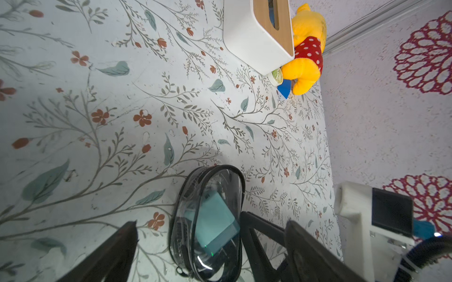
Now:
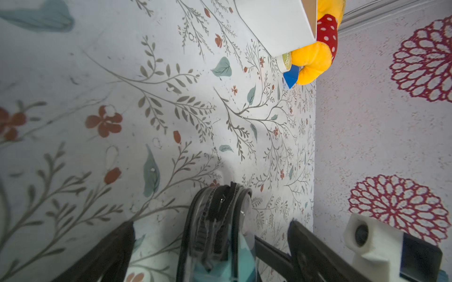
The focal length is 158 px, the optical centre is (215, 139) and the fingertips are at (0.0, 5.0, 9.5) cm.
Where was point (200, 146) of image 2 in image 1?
[202, 138]
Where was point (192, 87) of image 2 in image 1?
[194, 99]
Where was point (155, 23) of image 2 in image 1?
[169, 64]
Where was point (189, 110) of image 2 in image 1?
[193, 113]
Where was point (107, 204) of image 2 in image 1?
[143, 164]
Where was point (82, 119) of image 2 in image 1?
[132, 116]
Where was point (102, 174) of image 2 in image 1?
[141, 146]
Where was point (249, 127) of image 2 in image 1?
[244, 128]
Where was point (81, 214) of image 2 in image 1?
[130, 166]
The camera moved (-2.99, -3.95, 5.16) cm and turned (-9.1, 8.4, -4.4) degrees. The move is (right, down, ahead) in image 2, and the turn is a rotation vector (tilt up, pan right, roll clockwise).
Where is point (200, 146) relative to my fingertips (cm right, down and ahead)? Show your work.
In image 1: (202, 138)
Lens distortion: small
Corrected for the turn = (202, 138) rotated by (9.1, -8.4, 4.4) degrees = (179, 110)
Disparity in y = 110 - 146 = -36 px
Pixels from centre = 110 - 139 = -29 px
Depth = (focal length × move down - pixels from centre × move ahead) / disparity = (158 × (-3.95) - (-29) × 5.16) / (-36) = (-624.1 - (-149.64)) / (-36) = -474.46 / (-36) = 13.2 cm
Right of the camera = (x - centre x) × depth / focal length = (200 - 215) × 13.2 / 158 = -1.3 cm
Down from the camera = (y - centre y) × depth / focal length = (146 - 139) × 13.2 / 158 = 0.6 cm
Offset = (right, down, depth) - fingertips = (-1.3, 0.6, 13.2) - (0.0, 5.0, 9.5) = (-1.3, -4.4, 3.7) cm
If I closed now, would that point be between the fingertips? no
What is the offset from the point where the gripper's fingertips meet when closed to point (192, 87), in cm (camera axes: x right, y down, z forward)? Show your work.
In image 1: (194, 99)
Lens distortion: small
Corrected for the turn = (194, 99) rotated by (9.1, -8.4, 4.4) degrees = (172, 67)
Disparity in x = 172 - 192 = -20 px
Pixels from centre = 172 - 215 = -43 px
Depth = (focal length × move right - pixels from centre × move ahead) / disparity = (158 × (-2.99) - (-43) × 5.16) / (-20) = (-472.42 - (-221.88)) / (-20) = -250.54 / (-20) = 12.5 cm
Right of the camera ≈ -1.8 cm
Down from the camera ≈ -3.9 cm
Offset = (right, down, depth) - fingertips = (-1.8, -3.9, 12.5) - (0.0, 5.0, 9.5) = (-1.8, -8.9, 3.0) cm
If I closed now, would that point be between the fingertips? no
